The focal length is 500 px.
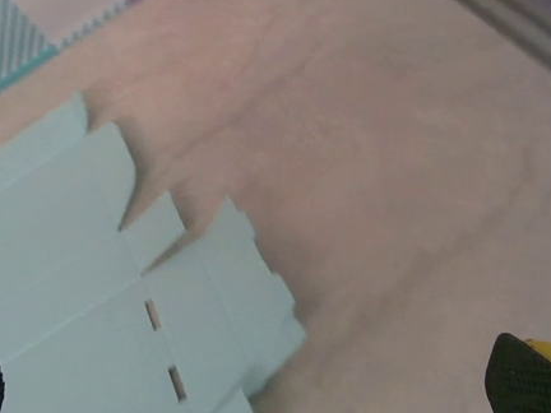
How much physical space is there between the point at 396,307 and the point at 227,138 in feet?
0.529

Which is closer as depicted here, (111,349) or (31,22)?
(111,349)

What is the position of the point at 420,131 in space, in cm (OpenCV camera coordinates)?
(8.8, -4.6, 31.0)

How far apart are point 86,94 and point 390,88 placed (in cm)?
25.3

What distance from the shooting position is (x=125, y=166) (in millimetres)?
364

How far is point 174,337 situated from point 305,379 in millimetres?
81

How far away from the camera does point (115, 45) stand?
434mm

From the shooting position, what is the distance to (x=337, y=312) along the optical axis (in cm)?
27.5

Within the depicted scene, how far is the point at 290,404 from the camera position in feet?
0.855

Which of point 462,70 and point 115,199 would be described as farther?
point 115,199

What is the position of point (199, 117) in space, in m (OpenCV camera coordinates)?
(-0.056, -0.066, 0.366)

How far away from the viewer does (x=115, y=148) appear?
37.6 centimetres

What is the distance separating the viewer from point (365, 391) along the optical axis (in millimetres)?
254

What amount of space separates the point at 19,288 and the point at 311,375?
21.4 cm

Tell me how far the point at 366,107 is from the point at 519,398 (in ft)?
0.852

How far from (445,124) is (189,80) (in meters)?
0.194

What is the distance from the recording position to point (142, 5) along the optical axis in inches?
17.70

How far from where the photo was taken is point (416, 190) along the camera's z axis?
0.294m

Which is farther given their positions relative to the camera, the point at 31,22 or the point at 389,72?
the point at 31,22

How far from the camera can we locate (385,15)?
0.360 m

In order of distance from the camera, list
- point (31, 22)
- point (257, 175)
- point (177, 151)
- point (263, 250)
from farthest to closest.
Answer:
point (31, 22)
point (177, 151)
point (257, 175)
point (263, 250)

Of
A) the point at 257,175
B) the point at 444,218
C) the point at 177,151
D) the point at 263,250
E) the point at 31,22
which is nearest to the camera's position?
the point at 444,218

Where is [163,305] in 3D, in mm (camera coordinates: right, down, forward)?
(-68, 60, 305)
